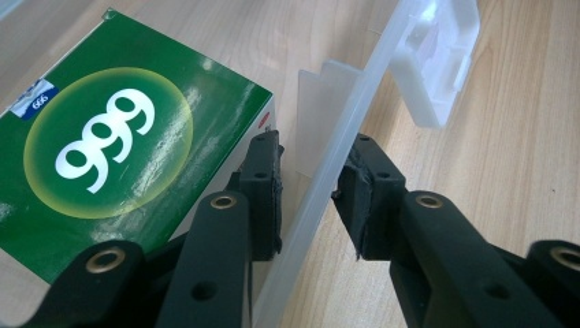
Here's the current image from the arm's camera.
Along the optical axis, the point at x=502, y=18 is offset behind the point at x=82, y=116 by 12.4cm.
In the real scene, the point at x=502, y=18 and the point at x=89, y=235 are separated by 29.3cm, point to point.
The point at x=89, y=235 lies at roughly 8.9cm from the camera.
